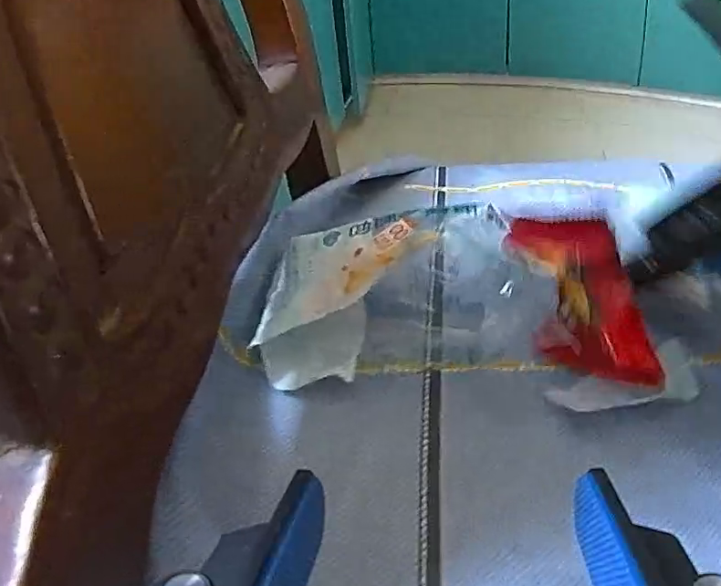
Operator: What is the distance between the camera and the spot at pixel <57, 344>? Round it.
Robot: 0.12 metres
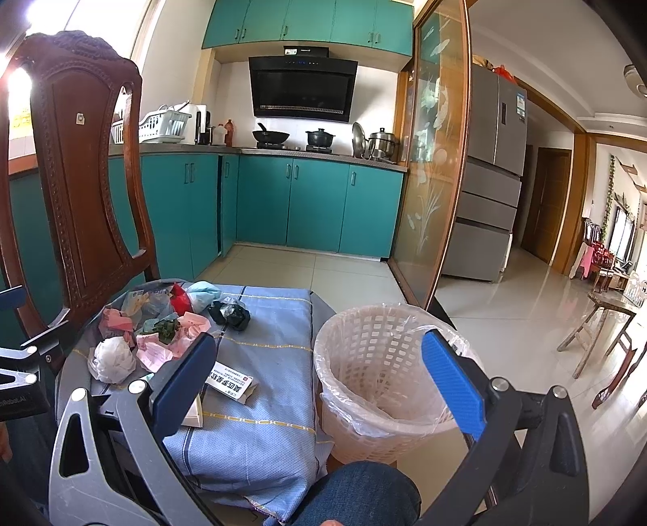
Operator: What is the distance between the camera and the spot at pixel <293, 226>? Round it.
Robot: 1.91 metres
